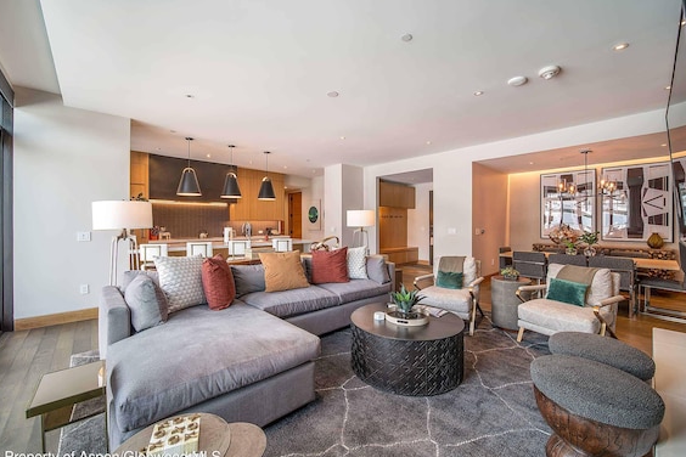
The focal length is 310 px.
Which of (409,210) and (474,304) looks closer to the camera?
(474,304)

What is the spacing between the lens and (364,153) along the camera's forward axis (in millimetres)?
6555

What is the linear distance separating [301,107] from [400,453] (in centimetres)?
366

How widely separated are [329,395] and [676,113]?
280 cm

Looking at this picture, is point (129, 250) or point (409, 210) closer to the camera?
point (129, 250)

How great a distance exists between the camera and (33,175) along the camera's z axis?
3.85 metres

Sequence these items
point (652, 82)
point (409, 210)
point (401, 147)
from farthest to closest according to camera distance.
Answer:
point (409, 210), point (401, 147), point (652, 82)

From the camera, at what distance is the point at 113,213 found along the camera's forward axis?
3178 mm

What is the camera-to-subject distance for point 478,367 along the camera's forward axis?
110 inches

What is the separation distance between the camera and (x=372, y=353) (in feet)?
8.02

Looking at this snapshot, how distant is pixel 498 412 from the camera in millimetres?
2148

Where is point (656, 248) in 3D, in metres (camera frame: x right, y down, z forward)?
(5.56, 0.35, 5.38)

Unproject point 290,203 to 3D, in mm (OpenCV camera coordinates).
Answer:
(-1904, -922, 11059)

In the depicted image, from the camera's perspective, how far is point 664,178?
5.51 metres

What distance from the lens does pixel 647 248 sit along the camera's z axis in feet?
18.3

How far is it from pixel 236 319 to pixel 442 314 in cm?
184

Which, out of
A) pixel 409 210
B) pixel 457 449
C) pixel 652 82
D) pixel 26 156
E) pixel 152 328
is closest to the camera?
pixel 457 449

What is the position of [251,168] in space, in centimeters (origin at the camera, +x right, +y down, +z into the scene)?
(-253, -168, 843)

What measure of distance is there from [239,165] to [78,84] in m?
4.92

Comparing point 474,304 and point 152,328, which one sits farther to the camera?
point 474,304

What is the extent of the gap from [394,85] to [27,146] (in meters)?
4.55

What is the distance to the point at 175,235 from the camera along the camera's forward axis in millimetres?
7603

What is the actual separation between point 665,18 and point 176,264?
4.34 meters
